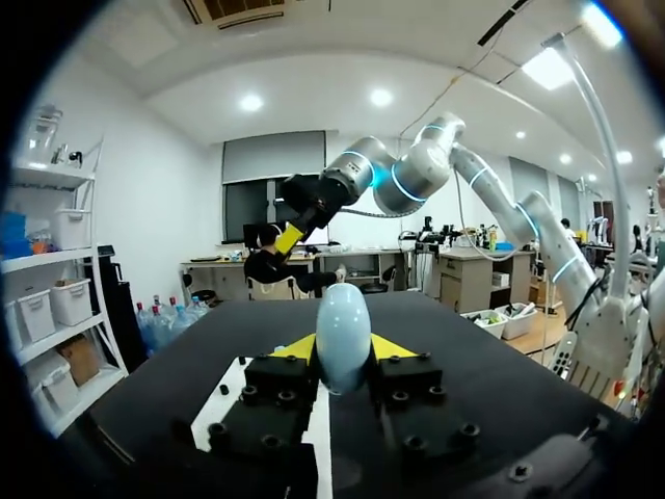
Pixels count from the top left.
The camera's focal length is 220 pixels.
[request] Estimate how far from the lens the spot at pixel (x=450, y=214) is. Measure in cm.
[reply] That's 289.5 centimetres.
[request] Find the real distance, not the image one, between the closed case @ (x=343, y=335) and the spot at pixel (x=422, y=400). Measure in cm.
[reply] Somewhere around 4.4 centimetres.
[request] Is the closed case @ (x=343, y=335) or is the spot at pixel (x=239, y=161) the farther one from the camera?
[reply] It would be the spot at pixel (x=239, y=161).
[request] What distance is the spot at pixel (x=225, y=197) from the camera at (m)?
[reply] 2.964 metres, roughly.
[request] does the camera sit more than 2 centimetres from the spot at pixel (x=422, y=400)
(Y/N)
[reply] Y
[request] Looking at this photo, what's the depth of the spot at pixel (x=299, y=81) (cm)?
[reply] The camera is 162.2 centimetres from the spot at pixel (x=299, y=81).
